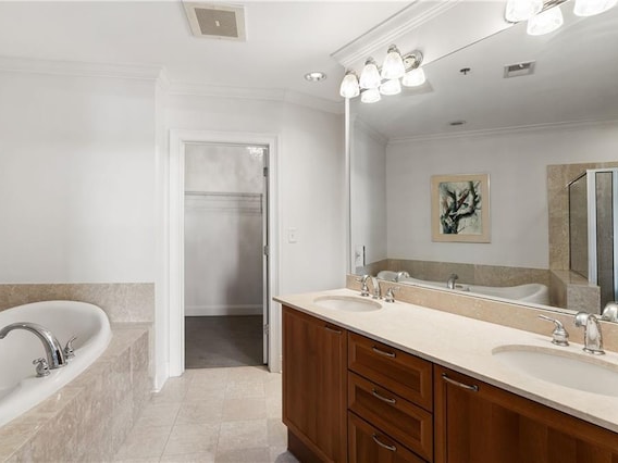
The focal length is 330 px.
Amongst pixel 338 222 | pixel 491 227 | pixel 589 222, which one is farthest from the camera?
pixel 338 222

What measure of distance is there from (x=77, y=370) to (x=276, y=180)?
6.20ft

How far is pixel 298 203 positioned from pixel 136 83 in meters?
1.58

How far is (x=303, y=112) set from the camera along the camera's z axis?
115 inches

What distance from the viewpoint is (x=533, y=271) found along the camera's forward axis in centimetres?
139

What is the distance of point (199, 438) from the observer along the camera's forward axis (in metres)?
1.92

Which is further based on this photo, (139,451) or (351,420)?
(139,451)

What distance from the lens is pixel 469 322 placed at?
4.85 ft

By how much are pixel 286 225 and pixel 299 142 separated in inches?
29.7

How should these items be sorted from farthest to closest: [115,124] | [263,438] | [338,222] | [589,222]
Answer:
[338,222], [115,124], [263,438], [589,222]

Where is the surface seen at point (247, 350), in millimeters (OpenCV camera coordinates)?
(-639, 1230, 3355)

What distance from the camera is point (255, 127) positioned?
2.82 m

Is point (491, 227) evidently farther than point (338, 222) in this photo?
No

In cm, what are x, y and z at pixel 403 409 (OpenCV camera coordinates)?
(33, 63, 117)

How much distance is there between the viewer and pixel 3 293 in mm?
2331

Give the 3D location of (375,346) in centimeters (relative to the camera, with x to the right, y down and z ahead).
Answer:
(26, 46, 130)

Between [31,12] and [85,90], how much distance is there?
632 mm

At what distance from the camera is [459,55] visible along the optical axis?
5.57 ft

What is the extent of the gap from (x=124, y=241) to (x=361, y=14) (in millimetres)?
2231

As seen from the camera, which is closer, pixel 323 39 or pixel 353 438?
pixel 353 438

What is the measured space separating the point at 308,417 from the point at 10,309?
215 centimetres

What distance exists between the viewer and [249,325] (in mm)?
4230

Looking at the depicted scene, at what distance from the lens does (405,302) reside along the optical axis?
188 cm
